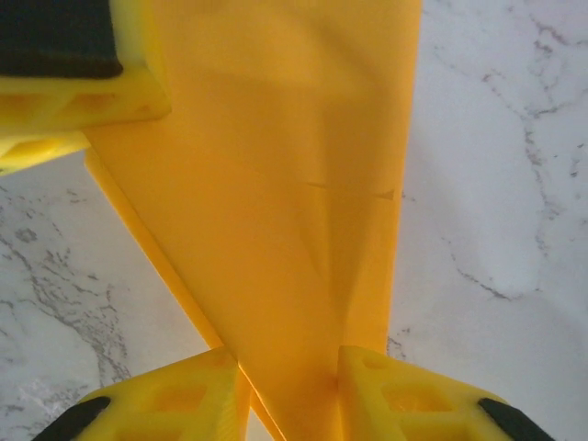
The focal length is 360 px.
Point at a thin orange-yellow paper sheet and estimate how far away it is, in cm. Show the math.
Pixel: (258, 197)
Edge pixels: (108, 195), (396, 224)
Size in pixels = √((396 − 108)² + (224 − 195)²) = 289 px
True size ≈ 8.8 cm
Distance = focal length × true size / size in pixels = 360 × 8.8 / 289 = 11.0 cm
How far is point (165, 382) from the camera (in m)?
0.070
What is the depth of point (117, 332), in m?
0.103
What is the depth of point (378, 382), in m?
0.070
